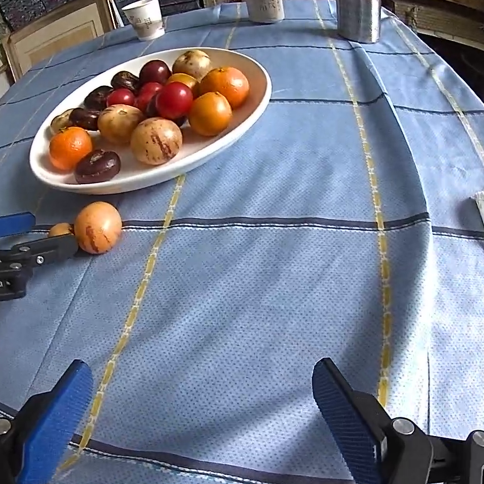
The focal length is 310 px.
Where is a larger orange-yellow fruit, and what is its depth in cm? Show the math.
Position in the image: (97, 228)
Endpoints: (75, 238), (121, 218)
Span in the image = sqrt((121 - 75)**2 + (238 - 218)**2) = 50 px
Physical span ~ 3.8 cm
Distance = focal length * physical span / span in the image = 310 * 3.8 / 50 = 23.6 cm
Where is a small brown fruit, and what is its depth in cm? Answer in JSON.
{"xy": [61, 229], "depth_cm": 22.7}
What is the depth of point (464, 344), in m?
0.138
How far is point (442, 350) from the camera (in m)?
0.141
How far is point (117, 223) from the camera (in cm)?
22.7
